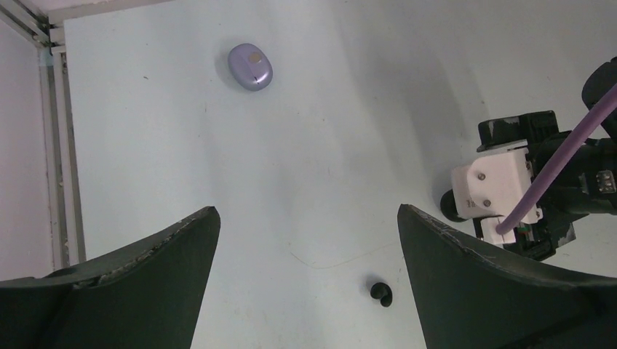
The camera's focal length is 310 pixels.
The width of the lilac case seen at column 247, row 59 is 5 centimetres.
